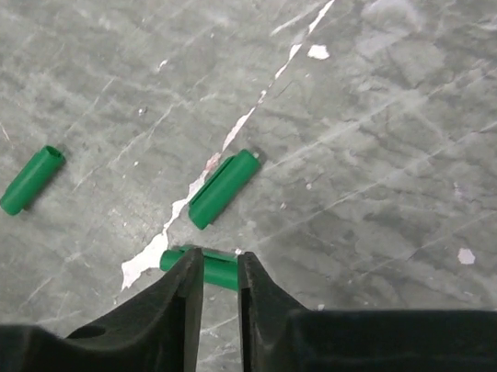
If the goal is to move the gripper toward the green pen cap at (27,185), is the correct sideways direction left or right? left
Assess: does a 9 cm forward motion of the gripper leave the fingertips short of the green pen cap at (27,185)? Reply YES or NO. NO
